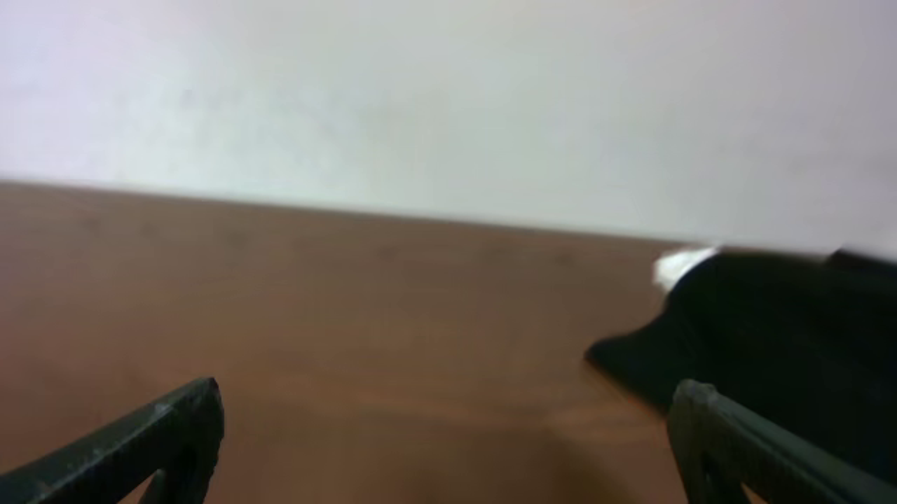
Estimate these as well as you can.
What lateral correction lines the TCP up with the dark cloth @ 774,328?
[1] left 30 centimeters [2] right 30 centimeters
[2]
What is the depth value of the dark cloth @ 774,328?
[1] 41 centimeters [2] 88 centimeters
[1]
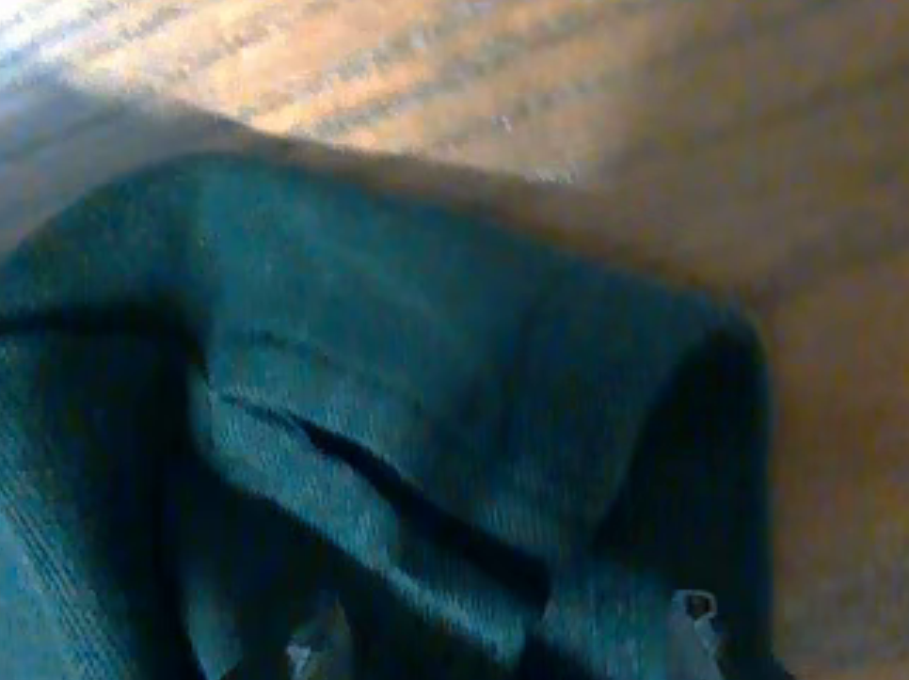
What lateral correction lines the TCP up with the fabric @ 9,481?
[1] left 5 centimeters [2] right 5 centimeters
[1]
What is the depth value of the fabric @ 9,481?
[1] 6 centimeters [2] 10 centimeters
[2]
